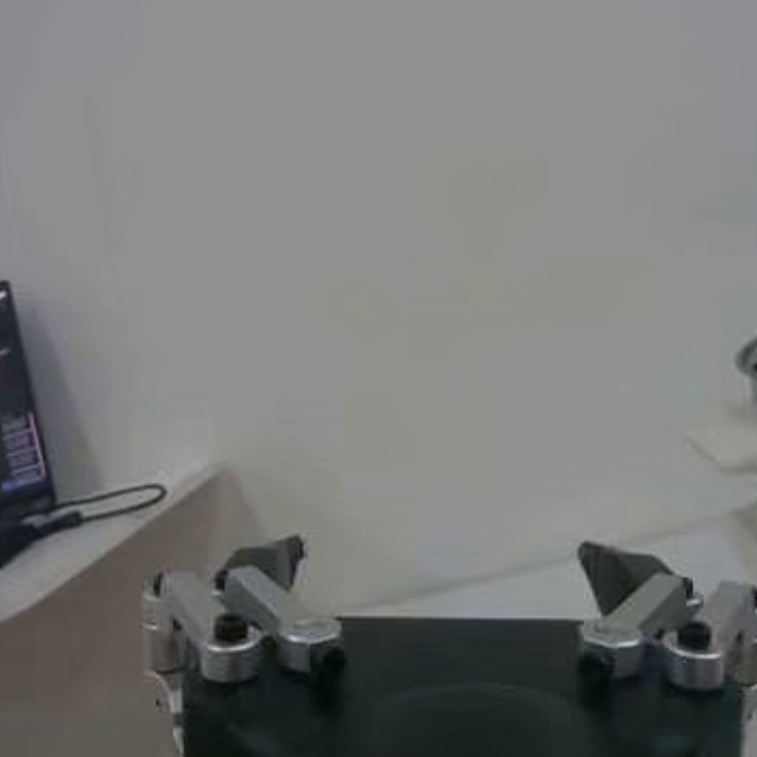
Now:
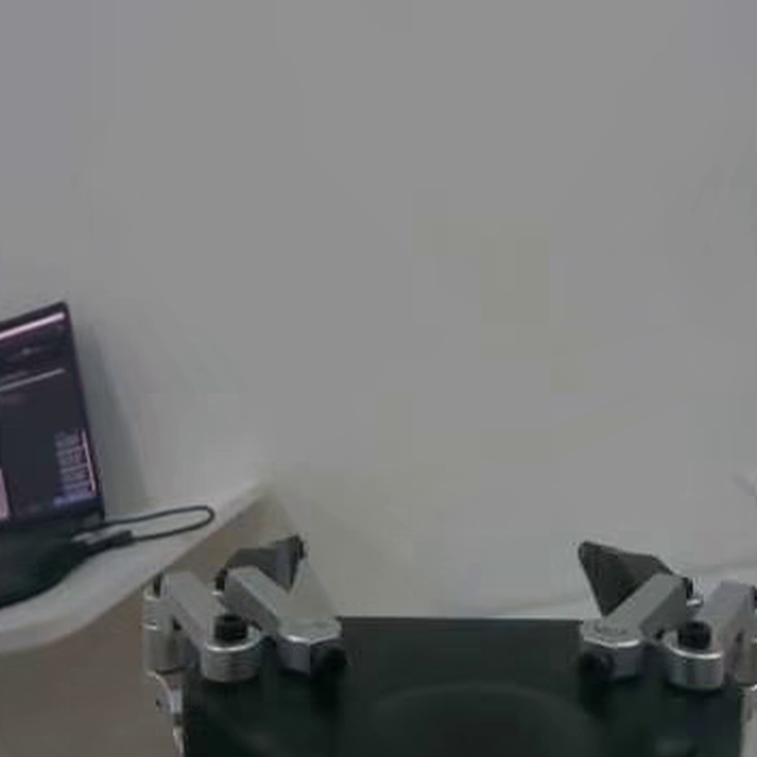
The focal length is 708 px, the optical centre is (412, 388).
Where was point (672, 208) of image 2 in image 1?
[623, 174]
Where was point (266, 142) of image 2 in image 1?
[211, 111]
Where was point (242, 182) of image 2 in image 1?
[188, 153]
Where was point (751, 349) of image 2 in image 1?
[703, 314]
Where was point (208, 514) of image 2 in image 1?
[159, 492]
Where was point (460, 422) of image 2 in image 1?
[417, 393]
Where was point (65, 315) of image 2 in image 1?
[7, 294]
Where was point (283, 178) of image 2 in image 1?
[230, 148]
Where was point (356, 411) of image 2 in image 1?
[311, 385]
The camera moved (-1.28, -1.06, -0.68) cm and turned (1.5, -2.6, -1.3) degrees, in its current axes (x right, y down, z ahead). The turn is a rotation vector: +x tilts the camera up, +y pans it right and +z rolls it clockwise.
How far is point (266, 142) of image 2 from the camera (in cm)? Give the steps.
Same point in image 1: (211, 111)
Lens distortion: small
Corrected for the turn = (211, 111) rotated by (-1.5, 2.6, 1.3) degrees = (253, 131)
Disparity in x = 253 − 266 = -13 px
Pixels from centre = 253 − 412 = -159 px
Depth = (focal length × move right − pixels from centre × move ahead) / disparity = (708 × (-1.28) − (-159) × (-0.68)) / (-13) = (-906.24 − 108.12) / (-13) = -1014.36 / (-13) = 78.0 cm
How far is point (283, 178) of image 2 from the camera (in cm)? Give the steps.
Same point in image 1: (230, 148)
Lens distortion: small
Corrected for the turn = (230, 148) rotated by (-1.5, 2.6, 1.3) degrees = (270, 167)
Disparity in x = 270 − 283 = -13 px
Pixels from centre = 270 − 412 = -142 px
Depth = (focal length × move right − pixels from centre × move ahead) / disparity = (708 × (-1.28) − (-142) × (-0.68)) / (-13) = (-906.24 − 96.56) / (-13) = -1002.8 / (-13) = 77.1 cm
